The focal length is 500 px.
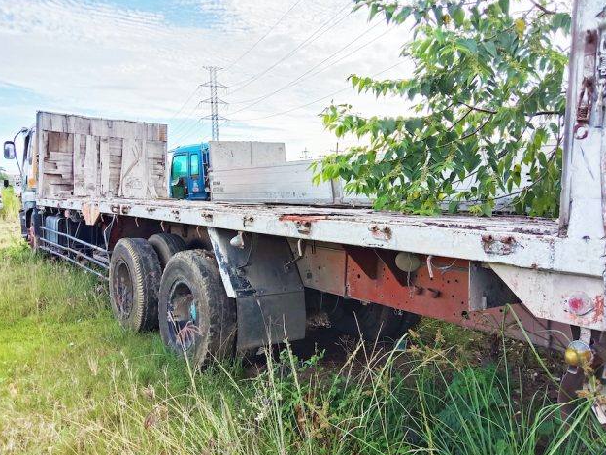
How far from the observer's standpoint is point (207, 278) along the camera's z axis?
11.8 ft

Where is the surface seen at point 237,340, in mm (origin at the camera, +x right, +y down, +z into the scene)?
(-449, 776, 3455)

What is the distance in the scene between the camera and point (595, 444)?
1.82 meters

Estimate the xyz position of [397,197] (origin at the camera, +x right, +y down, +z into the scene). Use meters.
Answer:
(0.63, -0.20, 3.33)

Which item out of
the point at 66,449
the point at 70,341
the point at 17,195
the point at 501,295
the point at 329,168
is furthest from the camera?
the point at 17,195

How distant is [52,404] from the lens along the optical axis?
3241 mm

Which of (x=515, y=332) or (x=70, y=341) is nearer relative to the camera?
(x=515, y=332)

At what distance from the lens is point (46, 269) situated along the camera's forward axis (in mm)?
7365

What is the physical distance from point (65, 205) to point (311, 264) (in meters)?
4.96

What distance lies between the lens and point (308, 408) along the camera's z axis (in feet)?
8.81

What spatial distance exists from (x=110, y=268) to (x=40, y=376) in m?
1.79

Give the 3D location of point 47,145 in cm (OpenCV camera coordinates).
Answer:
(-412, -132, 814)

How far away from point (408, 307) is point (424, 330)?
2366mm

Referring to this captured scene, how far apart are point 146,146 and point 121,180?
729mm

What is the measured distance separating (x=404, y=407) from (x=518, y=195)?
1.67 meters

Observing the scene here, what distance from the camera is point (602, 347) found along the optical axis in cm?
168

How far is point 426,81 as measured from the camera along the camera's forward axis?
3.13 metres

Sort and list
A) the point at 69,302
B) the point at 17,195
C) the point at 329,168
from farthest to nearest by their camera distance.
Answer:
the point at 17,195
the point at 69,302
the point at 329,168

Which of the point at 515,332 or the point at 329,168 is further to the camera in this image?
the point at 329,168

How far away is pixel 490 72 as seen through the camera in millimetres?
2896

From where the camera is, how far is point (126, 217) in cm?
564

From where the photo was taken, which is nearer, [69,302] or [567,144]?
[567,144]

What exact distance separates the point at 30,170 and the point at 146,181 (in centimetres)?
209
